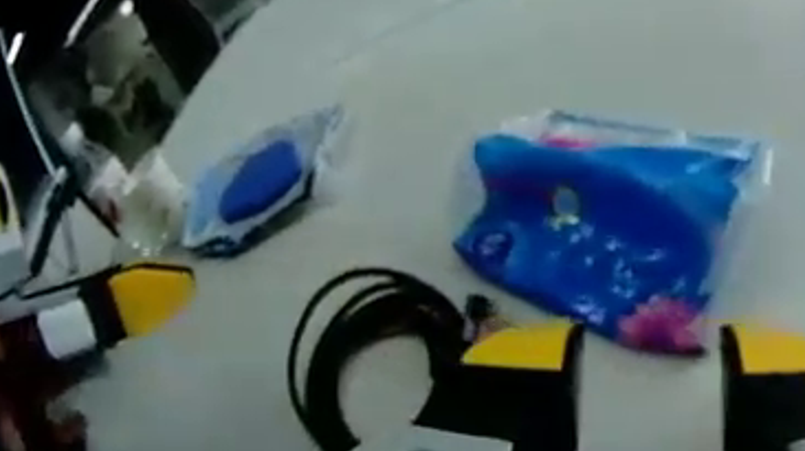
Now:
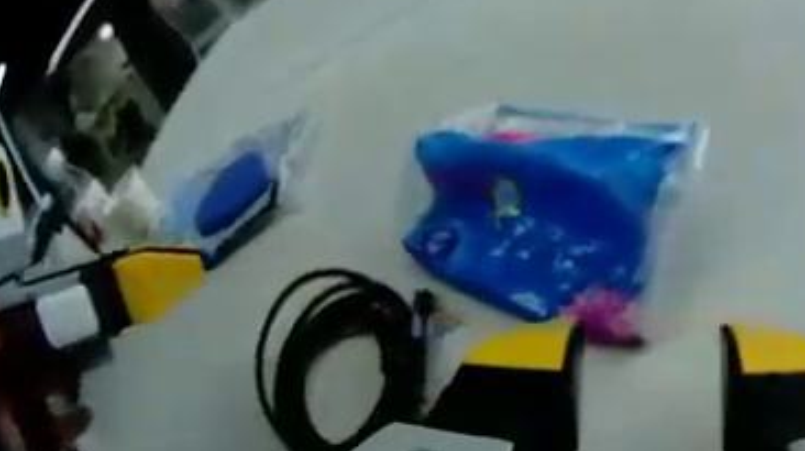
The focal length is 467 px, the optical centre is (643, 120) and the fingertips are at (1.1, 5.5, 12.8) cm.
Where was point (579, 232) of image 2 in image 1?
[642, 242]
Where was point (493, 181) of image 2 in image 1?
[553, 187]
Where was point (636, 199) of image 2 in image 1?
[705, 212]
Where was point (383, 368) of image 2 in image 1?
[431, 371]
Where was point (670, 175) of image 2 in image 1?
[741, 191]
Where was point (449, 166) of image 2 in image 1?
[508, 170]
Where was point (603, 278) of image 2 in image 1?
[667, 288]
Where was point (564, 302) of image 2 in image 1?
[625, 311]
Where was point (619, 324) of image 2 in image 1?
[683, 334]
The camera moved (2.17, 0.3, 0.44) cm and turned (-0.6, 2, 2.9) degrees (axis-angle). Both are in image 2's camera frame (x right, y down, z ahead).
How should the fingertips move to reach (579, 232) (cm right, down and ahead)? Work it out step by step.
Same point in image 1: (642, 242)
Lens distortion: small
Corrected for the turn = (642, 242) rotated by (0.6, -2, -2.9) degrees = (632, 237)
Shift in x = 632 - 579 = 53 px
Pixels from centre = 632 - 643 = -11 px
Depth = (focal length × move right - pixels from centre × move ahead) / shift = (467 × 2.17 - (-11) × 0.44) / 53 = (1013.39 - (-4.84)) / 53 = 1018.23 / 53 = 19.2 cm
Right of the camera = (x - centre x) × depth / focal length = (579 - 643) × 19.2 / 467 = -2.6 cm
Down from the camera = (y - centre y) × depth / focal length = (232 - 120) × 19.2 / 467 = 4.6 cm
From the fingertips = (right, down, depth) - fingertips = (-2.6, 4.6, 19.2) - (1.1, 5.5, 12.8) = (-3.7, -0.9, 6.4) cm
Between the fingers? no
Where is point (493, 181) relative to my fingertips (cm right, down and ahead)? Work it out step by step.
Same point in image 1: (553, 187)
Lens distortion: too large to triangulate
Estimated depth ≈ 20.8 cm
Right of the camera ≈ -7.0 cm
Down from the camera ≈ 2.8 cm
From the fingertips = (right, down, depth) - fingertips = (-7.0, 2.8, 20.8) - (1.1, 5.5, 12.8) = (-8.1, -2.7, 8.0) cm
Between the fingers? no
